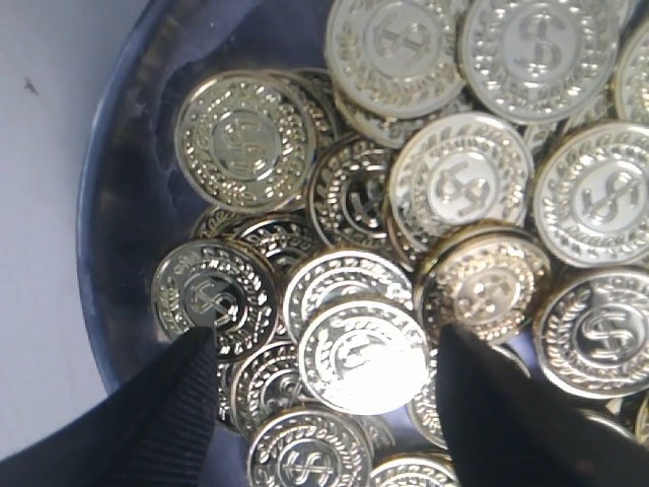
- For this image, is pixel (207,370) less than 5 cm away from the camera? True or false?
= false
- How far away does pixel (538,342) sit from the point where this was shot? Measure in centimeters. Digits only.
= 12.4
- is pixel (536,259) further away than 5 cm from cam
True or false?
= true
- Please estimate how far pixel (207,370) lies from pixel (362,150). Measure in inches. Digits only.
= 2.4
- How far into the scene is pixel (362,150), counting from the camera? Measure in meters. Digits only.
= 0.118
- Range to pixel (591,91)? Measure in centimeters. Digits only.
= 11.2
